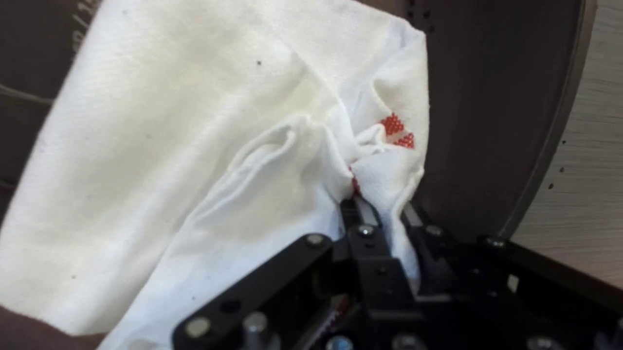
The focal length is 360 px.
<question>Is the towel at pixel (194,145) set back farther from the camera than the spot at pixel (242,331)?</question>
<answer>yes</answer>
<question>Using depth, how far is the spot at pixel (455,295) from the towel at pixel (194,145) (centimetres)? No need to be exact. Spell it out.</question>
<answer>twelve centimetres</answer>
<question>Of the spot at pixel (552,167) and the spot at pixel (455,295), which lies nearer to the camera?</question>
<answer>the spot at pixel (455,295)</answer>
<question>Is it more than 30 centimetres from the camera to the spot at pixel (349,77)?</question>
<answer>no</answer>
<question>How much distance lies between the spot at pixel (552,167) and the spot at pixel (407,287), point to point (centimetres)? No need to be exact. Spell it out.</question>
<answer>nineteen centimetres</answer>
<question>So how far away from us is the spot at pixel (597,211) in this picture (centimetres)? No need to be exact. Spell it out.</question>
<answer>twenty-six centimetres</answer>
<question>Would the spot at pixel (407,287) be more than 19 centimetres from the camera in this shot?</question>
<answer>no</answer>
